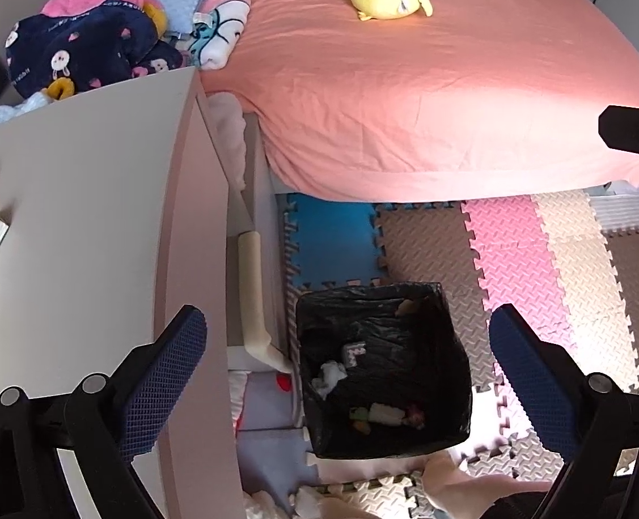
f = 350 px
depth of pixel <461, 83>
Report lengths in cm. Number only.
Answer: 66.7
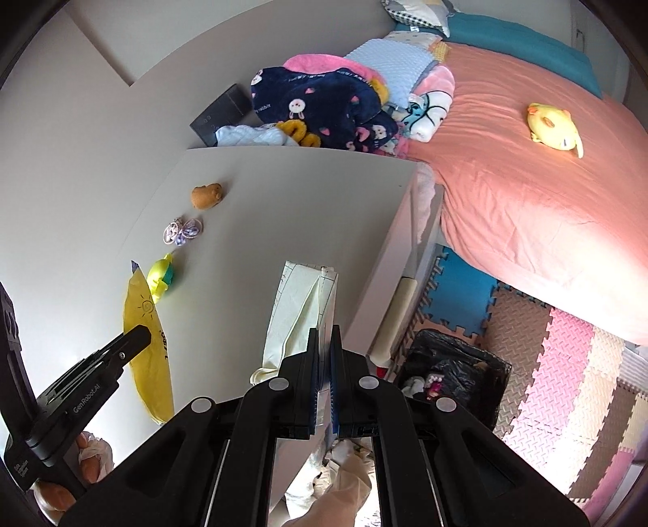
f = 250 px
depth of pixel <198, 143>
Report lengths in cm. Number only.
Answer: 47.0
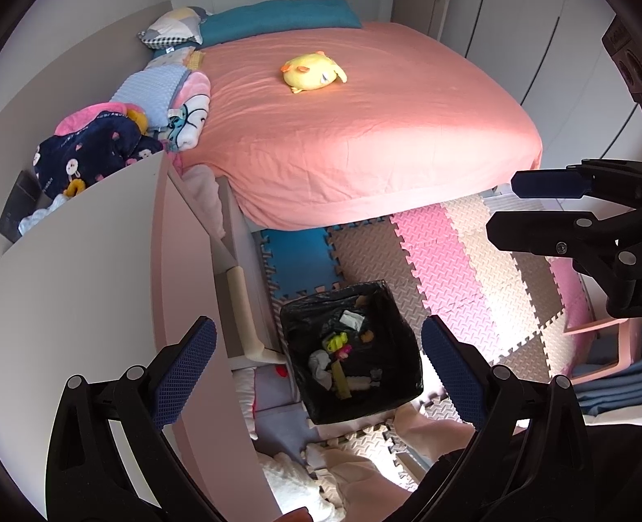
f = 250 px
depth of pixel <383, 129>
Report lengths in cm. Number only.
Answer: 67.3
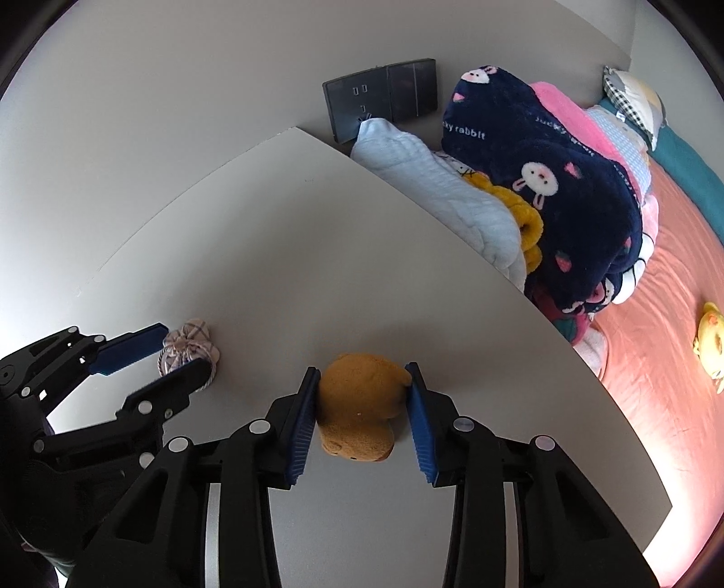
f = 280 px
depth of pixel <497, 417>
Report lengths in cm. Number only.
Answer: 11.2
